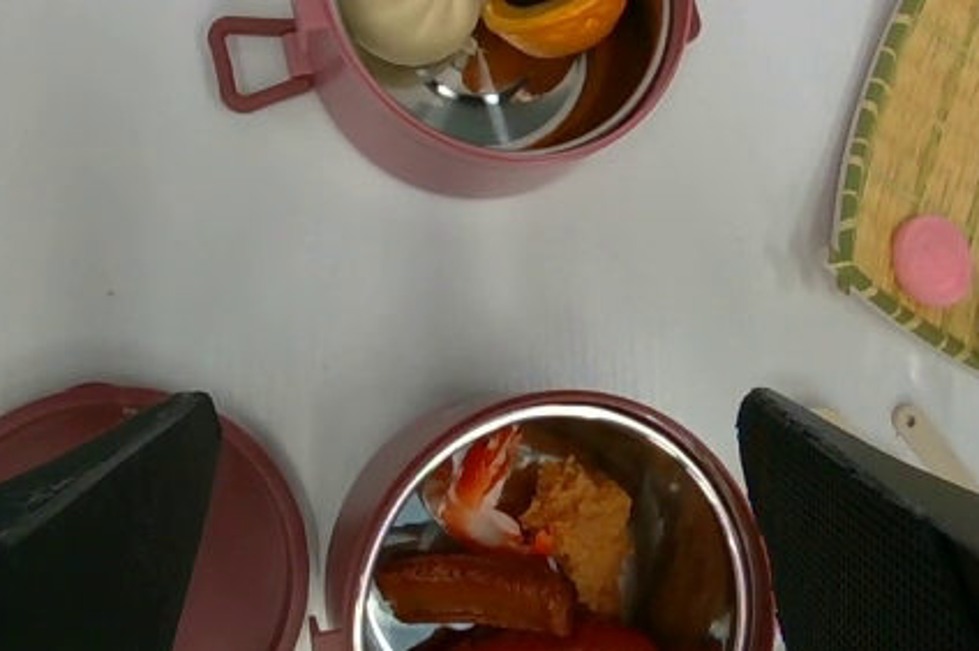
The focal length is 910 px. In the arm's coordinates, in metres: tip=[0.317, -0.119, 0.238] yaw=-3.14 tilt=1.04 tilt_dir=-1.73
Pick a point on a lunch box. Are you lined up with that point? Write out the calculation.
Lunch box: pixel (453, 171)
Going straight down, the gripper lands at: (331, 422)
Error right in the picture ≈ 0.040 m
Error up in the picture ≈ 0.095 m
Picture right, in the arm's axes = (cos(yaw), sin(yaw)) = (cos(-3.14), sin(-3.14)) = (-1.000, -0.002)
Picture up, in the arm's axes = (-sin(yaw), cos(yaw)) = (0.002, -1.000)
Move = error right × picture right + error up × picture up = 0.040 × (-1.000, -0.002) + 0.095 × (0.002, -1.000) = (-0.040, -0.095) m
New position = tip + move = (0.317, -0.119) + (-0.040, -0.095) = (0.277, -0.214) m
Length of the move = √((-0.040)² + (-0.095)²) = 0.103 m
Lined up (within 0.02 m)? 0.103 ≥ 0.02, so no
